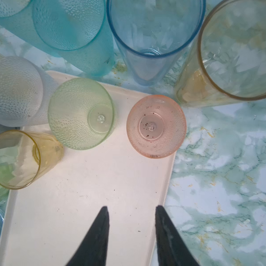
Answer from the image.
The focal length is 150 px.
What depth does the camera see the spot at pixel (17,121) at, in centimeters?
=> 17.0cm
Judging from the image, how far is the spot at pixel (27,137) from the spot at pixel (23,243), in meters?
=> 0.214m
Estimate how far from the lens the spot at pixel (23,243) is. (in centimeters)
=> 27.8cm
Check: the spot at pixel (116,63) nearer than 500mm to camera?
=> yep
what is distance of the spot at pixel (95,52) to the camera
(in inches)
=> 6.7in
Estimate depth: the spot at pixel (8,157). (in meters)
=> 0.213m
